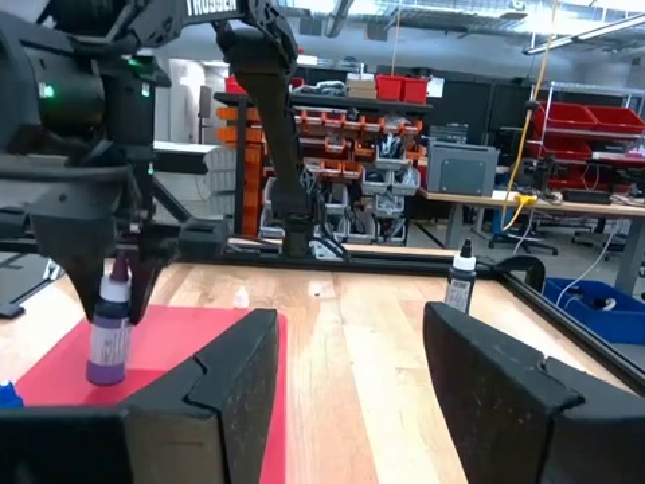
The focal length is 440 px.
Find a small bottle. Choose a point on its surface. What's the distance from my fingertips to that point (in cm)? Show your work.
Where the fingertips would meet: pixel (350, 317), depth ≈ 10.9 cm
Small bottle: pixel (110, 324), depth ≈ 36.9 cm
Forward = object depth − fingertip depth = 36.9 − 10.9 = 26.0 cm
Right of the fingertips ≈ -17.8 cm
Down from the fingertips ≈ 5.1 cm
Distance = √(forward² + right² + down²) = √(26.0² + (-17.8)² + 5.1²) = 31.9 cm
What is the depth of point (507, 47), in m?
4.255
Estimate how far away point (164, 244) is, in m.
0.347
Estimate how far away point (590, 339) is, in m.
0.547
